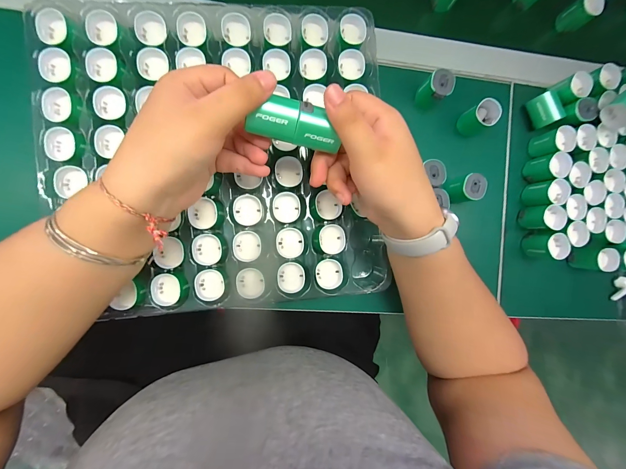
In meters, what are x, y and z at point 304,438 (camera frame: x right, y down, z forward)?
(-0.006, 0.138, 0.184)

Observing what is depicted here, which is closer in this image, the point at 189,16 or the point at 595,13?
the point at 189,16

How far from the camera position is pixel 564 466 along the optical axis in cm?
17.7

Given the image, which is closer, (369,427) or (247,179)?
(369,427)

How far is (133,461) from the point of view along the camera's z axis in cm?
17.0

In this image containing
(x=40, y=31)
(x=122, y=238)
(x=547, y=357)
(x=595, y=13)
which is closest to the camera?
(x=122, y=238)

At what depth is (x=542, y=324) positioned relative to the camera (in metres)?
1.368

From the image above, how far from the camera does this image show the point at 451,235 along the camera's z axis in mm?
218

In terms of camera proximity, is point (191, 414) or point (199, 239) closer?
point (191, 414)

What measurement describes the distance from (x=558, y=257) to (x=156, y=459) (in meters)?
0.428

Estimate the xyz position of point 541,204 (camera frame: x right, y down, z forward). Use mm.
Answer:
(269, -35, 321)

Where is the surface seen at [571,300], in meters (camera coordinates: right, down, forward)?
(0.349, 0.089, 0.367)

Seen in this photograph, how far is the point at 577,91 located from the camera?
0.330m

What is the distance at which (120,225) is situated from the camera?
0.175 meters

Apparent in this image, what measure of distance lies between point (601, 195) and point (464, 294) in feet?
0.787

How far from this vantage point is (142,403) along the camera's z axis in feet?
0.673

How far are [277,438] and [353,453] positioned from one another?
0.168 feet

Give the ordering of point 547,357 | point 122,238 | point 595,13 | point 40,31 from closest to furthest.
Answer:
1. point 122,238
2. point 40,31
3. point 595,13
4. point 547,357

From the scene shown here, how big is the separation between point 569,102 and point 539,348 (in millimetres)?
1563

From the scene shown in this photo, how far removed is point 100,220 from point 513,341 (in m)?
0.369

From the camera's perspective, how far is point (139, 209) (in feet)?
0.575

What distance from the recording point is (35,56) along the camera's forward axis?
0.244 meters

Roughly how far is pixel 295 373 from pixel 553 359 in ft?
5.588
